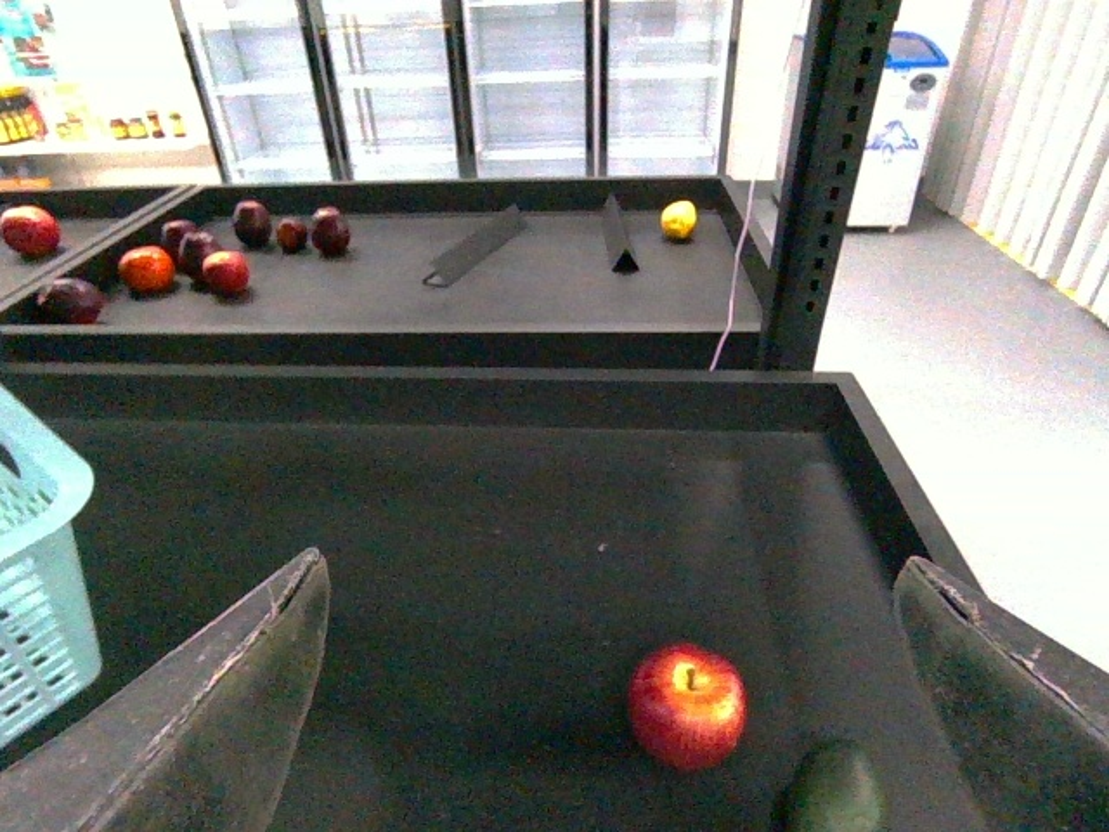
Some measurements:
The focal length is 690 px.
Q1. How wide should I open the fingers to get around the apple in inches?
A1. ~3.2in.

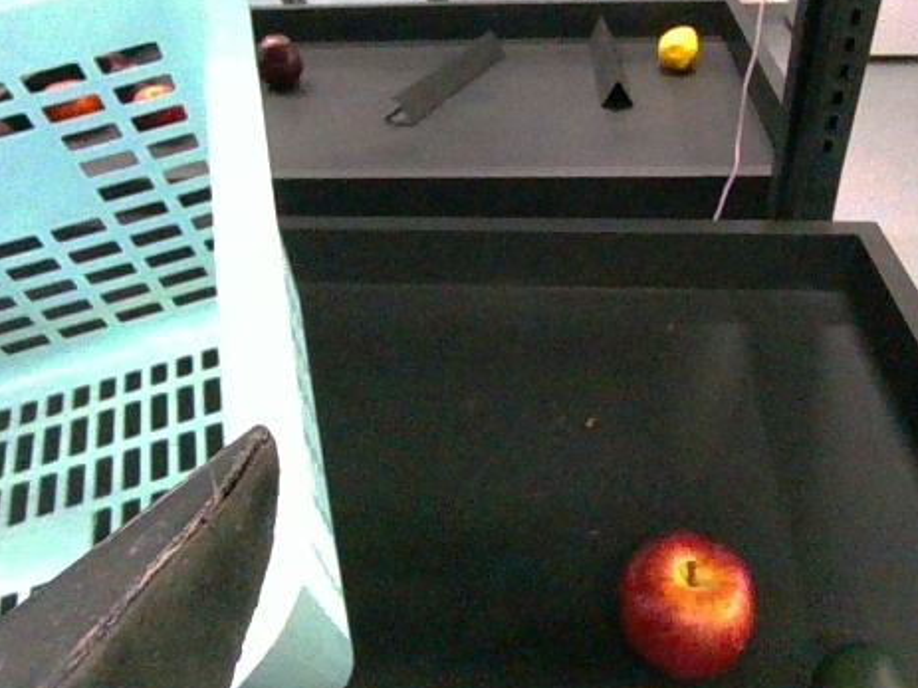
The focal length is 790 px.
Q2. How wide should I open the fingers to get around the red apple in inches?
A2. ~3.2in.

